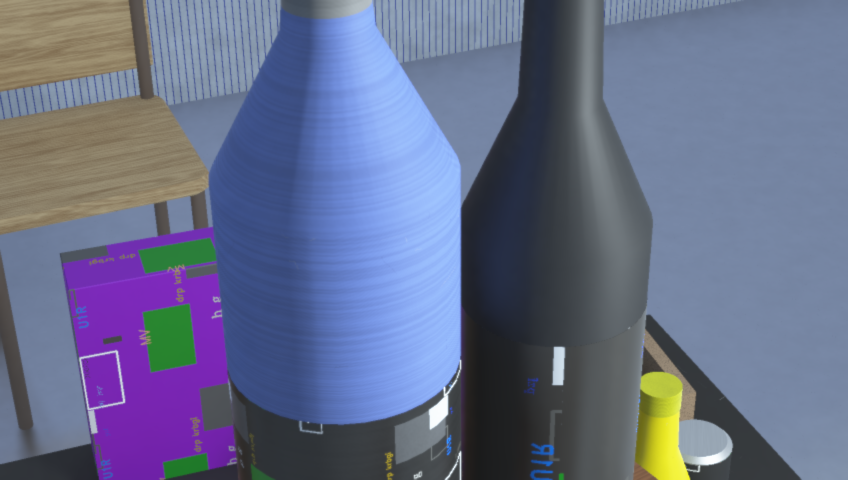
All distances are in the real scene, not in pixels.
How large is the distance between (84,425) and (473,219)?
236.4 cm

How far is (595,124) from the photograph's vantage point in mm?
536

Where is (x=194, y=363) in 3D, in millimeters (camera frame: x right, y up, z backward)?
(-193, -104, -1221)

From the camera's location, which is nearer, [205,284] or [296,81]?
[296,81]

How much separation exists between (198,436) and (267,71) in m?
0.83

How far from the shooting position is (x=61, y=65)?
9.452 feet

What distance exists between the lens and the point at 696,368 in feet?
4.60

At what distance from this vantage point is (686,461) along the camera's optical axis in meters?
1.08

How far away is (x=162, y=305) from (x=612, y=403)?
66.9cm

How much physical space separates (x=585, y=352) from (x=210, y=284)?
0.67 metres

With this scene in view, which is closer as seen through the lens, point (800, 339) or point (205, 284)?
point (205, 284)

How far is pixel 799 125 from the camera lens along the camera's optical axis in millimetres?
3857

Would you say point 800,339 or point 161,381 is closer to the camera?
point 161,381

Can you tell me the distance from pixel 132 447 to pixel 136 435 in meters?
0.01

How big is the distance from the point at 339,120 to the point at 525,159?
0.10m

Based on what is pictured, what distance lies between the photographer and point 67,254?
119.6cm

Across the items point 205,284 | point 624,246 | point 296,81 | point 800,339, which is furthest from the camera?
point 800,339

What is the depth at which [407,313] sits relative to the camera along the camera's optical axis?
1.625 ft

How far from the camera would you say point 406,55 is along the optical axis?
13.897 ft

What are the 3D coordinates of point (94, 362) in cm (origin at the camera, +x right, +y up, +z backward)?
(-27.0, -10.0, -119.0)

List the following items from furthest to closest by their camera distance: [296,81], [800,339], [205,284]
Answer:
[800,339] → [205,284] → [296,81]

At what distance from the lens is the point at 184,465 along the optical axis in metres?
1.27

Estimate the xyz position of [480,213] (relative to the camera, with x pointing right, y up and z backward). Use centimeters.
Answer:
(2.2, 1.0, -55.3)
